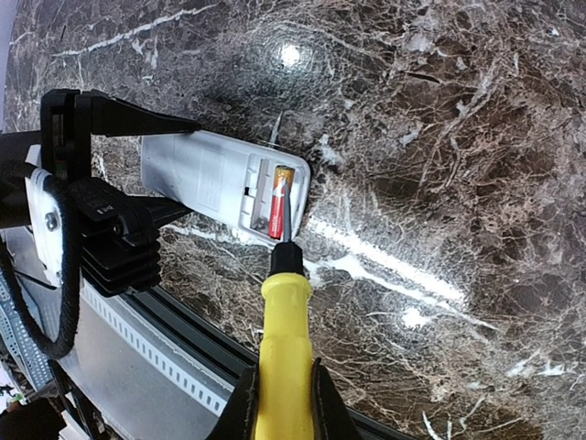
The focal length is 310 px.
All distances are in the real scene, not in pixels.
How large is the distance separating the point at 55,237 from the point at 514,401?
278mm

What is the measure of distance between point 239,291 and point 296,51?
0.556 ft

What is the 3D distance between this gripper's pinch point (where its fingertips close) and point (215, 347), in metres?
0.19

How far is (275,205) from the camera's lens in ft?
0.60

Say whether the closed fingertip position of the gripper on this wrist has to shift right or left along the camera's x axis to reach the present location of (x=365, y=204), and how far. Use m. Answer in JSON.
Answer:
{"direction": "right", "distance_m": 0.045}

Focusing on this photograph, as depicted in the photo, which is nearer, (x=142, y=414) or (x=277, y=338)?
(x=277, y=338)

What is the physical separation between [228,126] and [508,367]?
0.24m

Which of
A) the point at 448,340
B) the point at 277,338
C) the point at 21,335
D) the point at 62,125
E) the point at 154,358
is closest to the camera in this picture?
the point at 277,338

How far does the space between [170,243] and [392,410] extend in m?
0.22

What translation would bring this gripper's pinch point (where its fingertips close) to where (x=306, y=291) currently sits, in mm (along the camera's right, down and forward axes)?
(8, -26, 18)

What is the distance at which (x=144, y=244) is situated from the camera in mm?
100

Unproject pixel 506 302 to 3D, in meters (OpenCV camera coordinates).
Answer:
(0.128, 0.047, 0.146)

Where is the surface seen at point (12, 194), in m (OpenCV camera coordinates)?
(-0.141, -0.013, 0.120)

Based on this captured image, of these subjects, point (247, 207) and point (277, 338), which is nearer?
point (277, 338)

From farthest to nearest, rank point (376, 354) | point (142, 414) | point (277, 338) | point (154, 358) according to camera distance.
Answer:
point (142, 414) > point (154, 358) > point (376, 354) > point (277, 338)

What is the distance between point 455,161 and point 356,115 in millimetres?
58

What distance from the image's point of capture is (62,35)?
0.884 feet

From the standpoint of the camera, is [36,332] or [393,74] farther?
[393,74]

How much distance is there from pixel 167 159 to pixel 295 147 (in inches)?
3.55

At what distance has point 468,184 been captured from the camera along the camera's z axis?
143 millimetres

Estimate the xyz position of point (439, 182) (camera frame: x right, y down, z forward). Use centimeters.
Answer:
(8.1, -2.0, 15.0)

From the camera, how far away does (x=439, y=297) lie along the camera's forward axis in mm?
164

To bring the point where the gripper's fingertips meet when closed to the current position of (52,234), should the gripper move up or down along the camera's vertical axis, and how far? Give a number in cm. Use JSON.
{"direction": "up", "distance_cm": 4.7}

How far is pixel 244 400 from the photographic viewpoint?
69mm

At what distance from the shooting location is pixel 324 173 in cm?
17.8

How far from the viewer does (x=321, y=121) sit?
6.70 inches

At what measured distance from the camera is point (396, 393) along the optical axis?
0.633 ft
